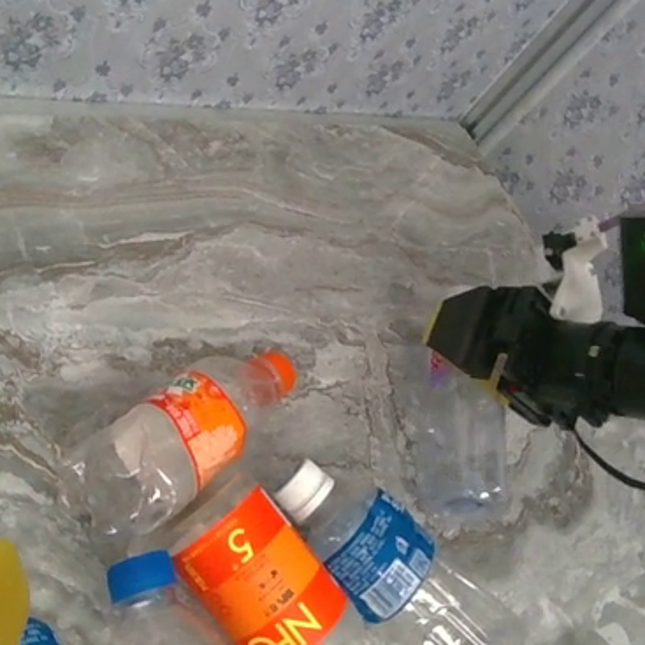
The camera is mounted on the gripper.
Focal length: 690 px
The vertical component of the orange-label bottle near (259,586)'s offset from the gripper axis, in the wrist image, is 18 cm down.
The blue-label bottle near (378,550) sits 29 cm from the gripper's fingertips.
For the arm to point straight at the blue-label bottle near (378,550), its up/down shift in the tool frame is 20 cm down.
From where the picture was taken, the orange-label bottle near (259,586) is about 32 cm away.
